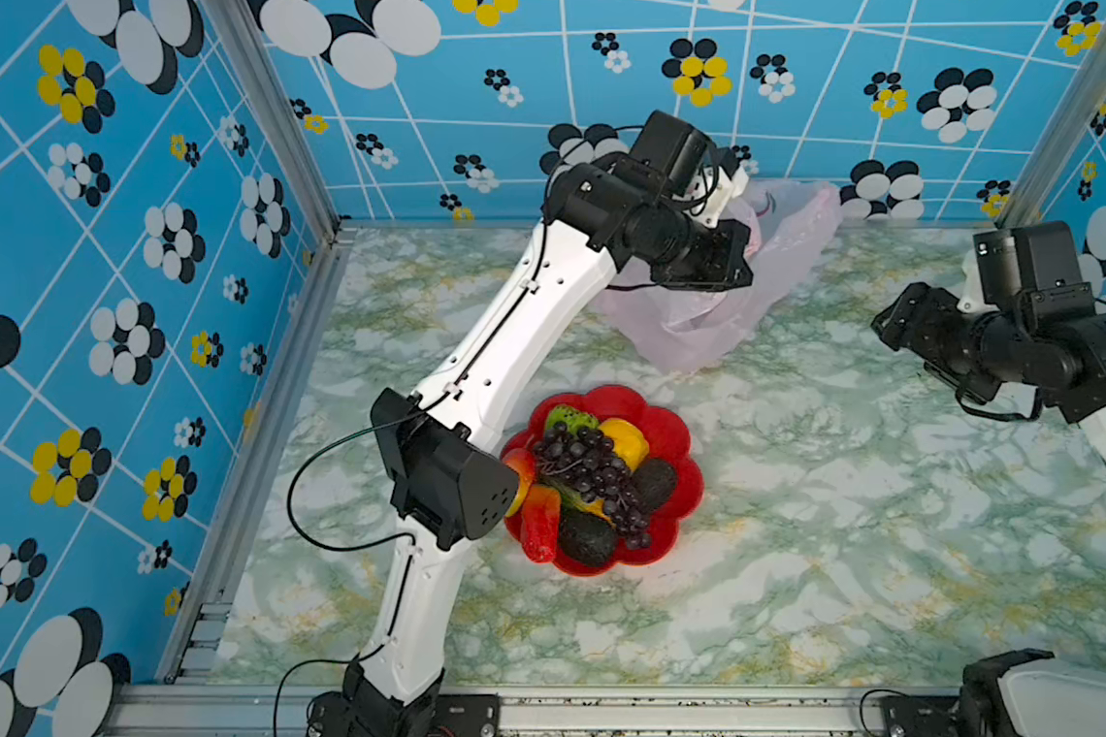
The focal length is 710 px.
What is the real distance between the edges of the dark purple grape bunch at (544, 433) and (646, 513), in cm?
15.5
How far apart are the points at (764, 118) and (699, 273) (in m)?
0.503
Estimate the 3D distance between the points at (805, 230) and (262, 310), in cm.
82.8
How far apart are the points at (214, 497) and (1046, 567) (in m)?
1.072
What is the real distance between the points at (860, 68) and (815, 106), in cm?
8.5
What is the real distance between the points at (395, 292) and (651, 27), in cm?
56.7
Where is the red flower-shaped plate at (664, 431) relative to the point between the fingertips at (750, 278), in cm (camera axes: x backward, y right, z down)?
-15.3, -8.6, 19.7
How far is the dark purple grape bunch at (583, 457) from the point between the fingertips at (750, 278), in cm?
29.0
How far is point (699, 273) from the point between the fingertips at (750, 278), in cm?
10.2
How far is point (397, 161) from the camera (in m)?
1.172
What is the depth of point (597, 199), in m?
0.566
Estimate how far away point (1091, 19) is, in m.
0.971
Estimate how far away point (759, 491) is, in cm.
93.1
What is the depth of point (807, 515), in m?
0.908
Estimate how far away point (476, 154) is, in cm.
116.8
